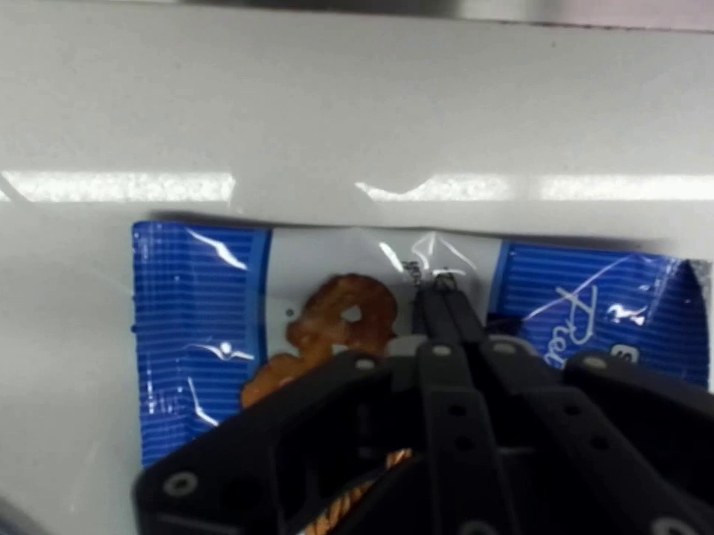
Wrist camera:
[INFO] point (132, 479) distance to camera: 18.3 centimetres
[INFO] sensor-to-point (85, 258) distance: 16.0 centimetres
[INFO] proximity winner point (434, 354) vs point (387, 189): Point (434, 354)
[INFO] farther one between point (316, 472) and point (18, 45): Point (18, 45)
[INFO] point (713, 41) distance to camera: 17.4 centimetres
